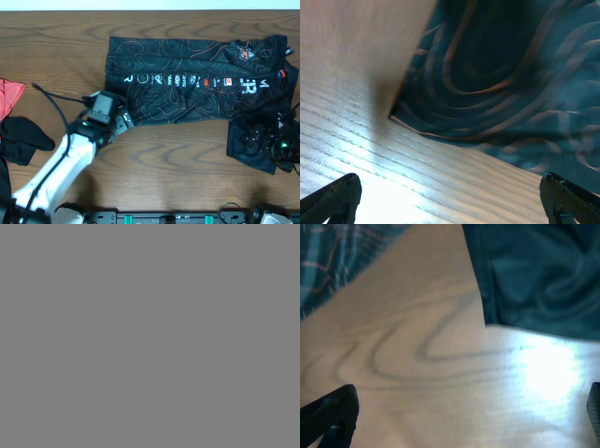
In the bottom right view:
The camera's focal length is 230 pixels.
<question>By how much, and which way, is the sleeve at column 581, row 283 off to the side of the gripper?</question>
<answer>Right by 8.6 centimeters</answer>
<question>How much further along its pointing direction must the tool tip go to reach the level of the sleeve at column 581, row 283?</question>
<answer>10.7 centimeters</answer>
